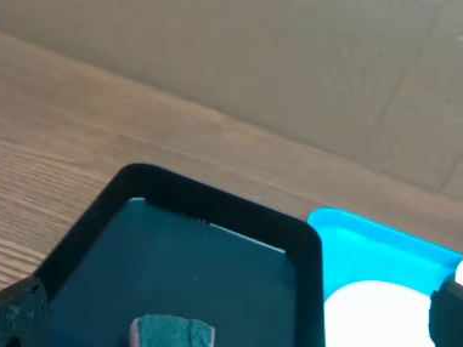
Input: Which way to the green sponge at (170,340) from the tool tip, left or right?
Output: left
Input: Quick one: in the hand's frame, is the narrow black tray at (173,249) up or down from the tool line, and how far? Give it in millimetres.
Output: down: 142mm
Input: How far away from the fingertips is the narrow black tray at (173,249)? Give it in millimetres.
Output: 248mm
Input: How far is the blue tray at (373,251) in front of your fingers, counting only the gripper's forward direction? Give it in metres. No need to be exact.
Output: 0.27m
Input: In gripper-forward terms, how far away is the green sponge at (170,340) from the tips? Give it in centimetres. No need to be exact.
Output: 9cm
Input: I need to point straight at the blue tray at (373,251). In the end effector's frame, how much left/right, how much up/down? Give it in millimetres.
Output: right: 145mm, then down: 206mm
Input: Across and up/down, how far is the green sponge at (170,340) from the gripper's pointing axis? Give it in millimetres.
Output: left: 41mm, then down: 127mm
